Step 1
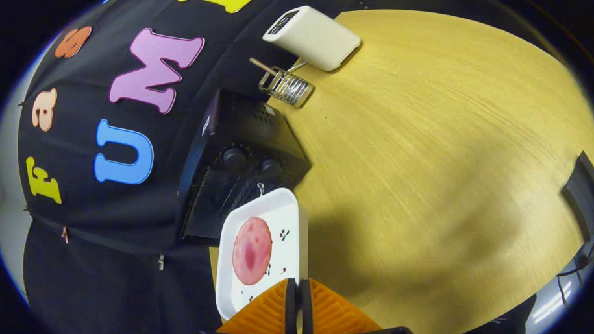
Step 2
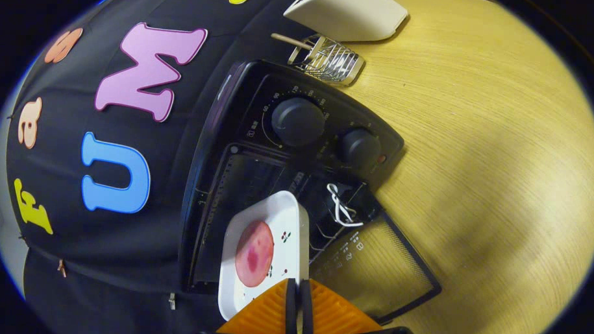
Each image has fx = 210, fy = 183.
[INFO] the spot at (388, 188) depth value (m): 0.237
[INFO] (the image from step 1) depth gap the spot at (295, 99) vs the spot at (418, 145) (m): 0.246
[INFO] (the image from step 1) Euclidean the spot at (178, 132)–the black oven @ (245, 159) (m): 0.640
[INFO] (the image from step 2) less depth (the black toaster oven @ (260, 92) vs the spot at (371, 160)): black toaster oven @ (260, 92)
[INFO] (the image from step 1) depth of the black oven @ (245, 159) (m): 0.310
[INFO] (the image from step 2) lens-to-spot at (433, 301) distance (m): 0.134
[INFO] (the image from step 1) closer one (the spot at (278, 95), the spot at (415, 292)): spot at (415, 292)
